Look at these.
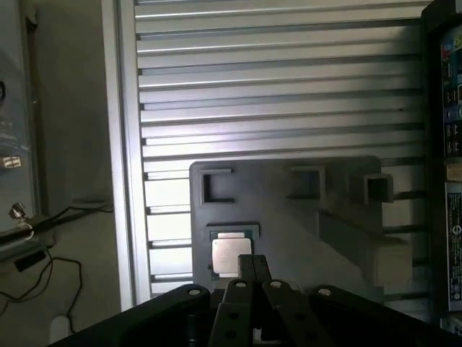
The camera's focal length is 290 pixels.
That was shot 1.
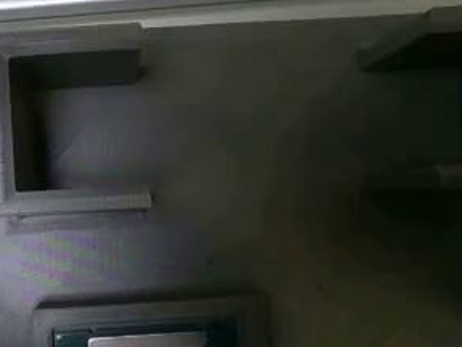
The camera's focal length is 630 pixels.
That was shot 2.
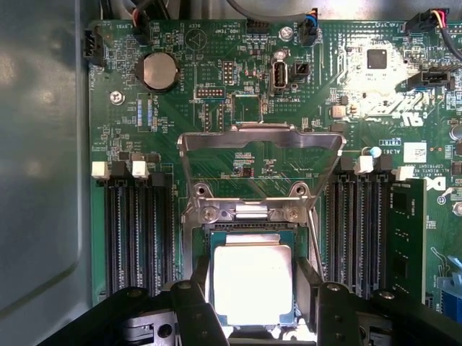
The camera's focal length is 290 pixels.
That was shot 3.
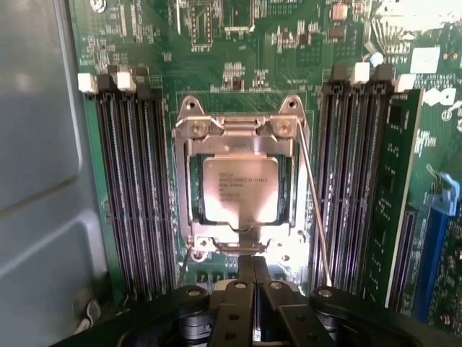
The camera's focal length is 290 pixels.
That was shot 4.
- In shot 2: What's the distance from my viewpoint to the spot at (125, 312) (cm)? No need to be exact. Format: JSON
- {"value_cm": 15}
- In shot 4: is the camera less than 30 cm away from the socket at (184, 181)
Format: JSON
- {"value": true}
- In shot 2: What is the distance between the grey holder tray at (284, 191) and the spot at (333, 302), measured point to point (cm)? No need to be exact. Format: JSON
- {"value_cm": 3}
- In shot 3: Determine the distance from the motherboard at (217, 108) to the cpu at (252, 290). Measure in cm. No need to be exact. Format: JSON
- {"value_cm": 10}
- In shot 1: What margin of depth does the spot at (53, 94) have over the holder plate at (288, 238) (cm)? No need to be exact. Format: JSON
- {"value_cm": 82}
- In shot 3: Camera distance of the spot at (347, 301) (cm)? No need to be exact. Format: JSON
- {"value_cm": 9}
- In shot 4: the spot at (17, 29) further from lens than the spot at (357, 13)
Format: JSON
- {"value": false}
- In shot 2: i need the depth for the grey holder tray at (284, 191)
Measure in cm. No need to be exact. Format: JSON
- {"value_cm": 17}
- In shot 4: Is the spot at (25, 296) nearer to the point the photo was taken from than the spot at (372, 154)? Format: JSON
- {"value": true}
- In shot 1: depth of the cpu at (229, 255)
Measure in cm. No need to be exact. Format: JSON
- {"value_cm": 30}
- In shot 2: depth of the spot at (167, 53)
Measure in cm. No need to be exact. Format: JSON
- {"value_cm": 17}
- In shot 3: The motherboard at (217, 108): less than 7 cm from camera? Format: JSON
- {"value": false}
